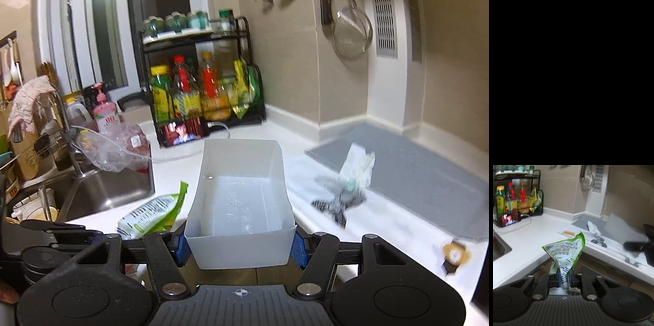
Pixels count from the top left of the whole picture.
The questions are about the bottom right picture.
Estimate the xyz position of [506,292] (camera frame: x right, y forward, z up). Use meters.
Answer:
(-0.053, 0.052, -0.037)

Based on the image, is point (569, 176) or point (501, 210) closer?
point (501, 210)

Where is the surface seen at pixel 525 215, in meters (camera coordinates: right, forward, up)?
(-0.362, 0.606, 0.230)

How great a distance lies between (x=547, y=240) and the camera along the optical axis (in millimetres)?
406

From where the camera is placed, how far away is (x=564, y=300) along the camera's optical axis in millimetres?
55

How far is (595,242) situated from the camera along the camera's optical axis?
16.77 inches

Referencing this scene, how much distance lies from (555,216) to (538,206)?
0.169 meters

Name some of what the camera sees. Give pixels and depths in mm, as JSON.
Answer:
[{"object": "worktop", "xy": [532, 234], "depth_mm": 438}, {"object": "wrapper", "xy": [566, 250], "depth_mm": 162}]

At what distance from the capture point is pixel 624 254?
1.272 ft

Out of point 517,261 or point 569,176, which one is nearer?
point 517,261

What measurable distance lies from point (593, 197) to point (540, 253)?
67.6cm

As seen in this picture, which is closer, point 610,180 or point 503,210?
point 503,210

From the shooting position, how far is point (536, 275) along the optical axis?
13.61 inches

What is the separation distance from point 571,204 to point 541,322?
2.210ft

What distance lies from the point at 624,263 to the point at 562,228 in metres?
0.388

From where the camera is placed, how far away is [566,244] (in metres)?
0.171

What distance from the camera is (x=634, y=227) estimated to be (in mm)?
768

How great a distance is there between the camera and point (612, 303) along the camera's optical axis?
50 millimetres
